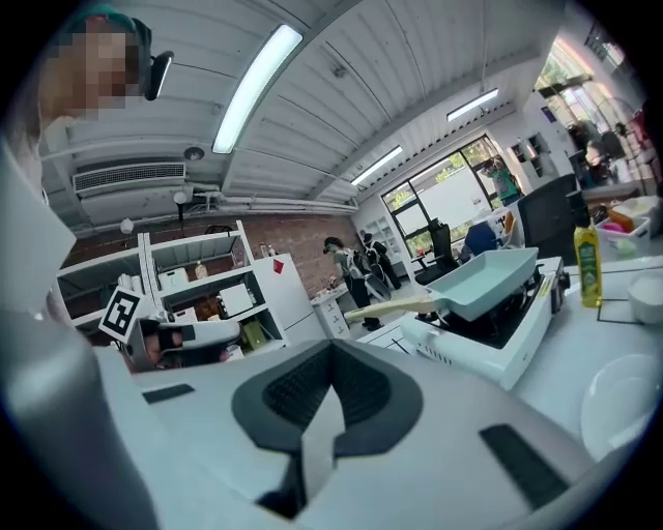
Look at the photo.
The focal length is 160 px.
which of the surface at (347, 227) and the surface at (232, 245) does the camera see from farther away
The surface at (347, 227)
Camera distance of the surface at (295, 301)?
1.77 metres
From where this photo was taken, how far away is the surface at (271, 212)?
2.62 metres
What depth does the camera see the surface at (209, 145) at?
1.14 metres
